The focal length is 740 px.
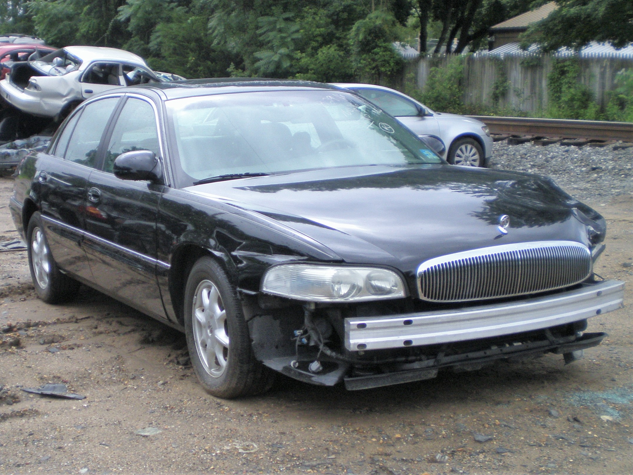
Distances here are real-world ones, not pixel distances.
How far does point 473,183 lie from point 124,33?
3254 centimetres

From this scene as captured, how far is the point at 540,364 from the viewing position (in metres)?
4.09

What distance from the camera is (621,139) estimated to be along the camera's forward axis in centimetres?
1347

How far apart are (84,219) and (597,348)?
329 centimetres

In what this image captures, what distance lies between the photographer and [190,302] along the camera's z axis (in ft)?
12.5

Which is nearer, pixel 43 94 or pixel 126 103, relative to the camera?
pixel 126 103

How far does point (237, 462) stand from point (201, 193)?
4.68 feet

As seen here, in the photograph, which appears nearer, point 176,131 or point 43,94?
point 176,131

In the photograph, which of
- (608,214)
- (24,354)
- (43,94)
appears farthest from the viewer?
(43,94)

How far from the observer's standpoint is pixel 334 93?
4972mm

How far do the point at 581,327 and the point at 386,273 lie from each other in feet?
4.13

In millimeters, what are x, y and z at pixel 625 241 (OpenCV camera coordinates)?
(3099, 44, 7401)

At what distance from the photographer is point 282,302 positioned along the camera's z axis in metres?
3.21

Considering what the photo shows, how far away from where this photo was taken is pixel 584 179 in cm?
1113

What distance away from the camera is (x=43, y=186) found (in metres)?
5.50

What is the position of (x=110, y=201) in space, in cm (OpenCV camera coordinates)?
(-125, -22, 448)

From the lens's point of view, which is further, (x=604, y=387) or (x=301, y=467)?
(x=604, y=387)

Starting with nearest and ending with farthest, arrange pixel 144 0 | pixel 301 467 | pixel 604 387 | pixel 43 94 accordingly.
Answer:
pixel 301 467
pixel 604 387
pixel 43 94
pixel 144 0

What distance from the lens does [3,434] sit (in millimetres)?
3364

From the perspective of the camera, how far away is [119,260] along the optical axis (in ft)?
14.5

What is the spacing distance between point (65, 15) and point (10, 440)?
3364 centimetres

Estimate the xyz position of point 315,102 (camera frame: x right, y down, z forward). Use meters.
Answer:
(0.00, -0.86, 4.72)

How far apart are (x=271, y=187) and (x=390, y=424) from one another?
4.40ft
